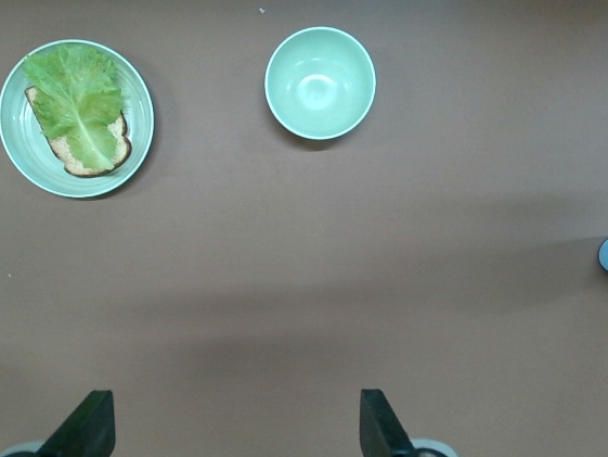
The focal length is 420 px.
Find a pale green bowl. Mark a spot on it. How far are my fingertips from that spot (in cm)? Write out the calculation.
Where the fingertips would meet: at (238, 399), depth: about 16.4 cm
Pale green bowl: at (320, 84), depth: about 54.9 cm
Forward = object depth - fingertip depth = 54.9 - 16.4 = 38.5 cm
Right of the fingertips: about 8.3 cm
Down from the fingertips: about -26.7 cm
Total distance = sqrt(forward^2 + right^2 + down^2) = sqrt(38.5^2 + 8.3^2 + (-26.7)^2) = 47.6 cm
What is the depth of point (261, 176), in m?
0.570
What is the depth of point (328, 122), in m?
0.547
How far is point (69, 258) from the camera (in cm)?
57.7
